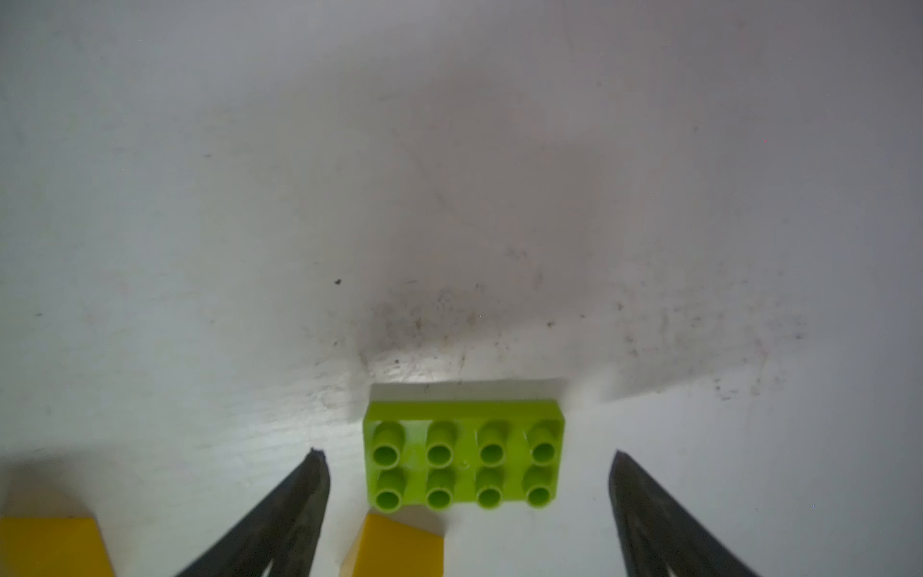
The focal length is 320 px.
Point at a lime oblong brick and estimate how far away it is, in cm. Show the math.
Pixel: (464, 455)
Opposite edges: (365, 454), (560, 458)
Apparent size = √((560 − 365)² + (458 − 454)²) = 195 px
Actual size ≈ 6.2 cm
Distance from the camera = focal length × actual size ÷ apparent size = 320 × 6.2 ÷ 195 = 10.2 cm
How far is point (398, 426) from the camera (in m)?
0.102
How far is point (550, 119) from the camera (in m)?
0.091
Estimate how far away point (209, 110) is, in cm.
8.5
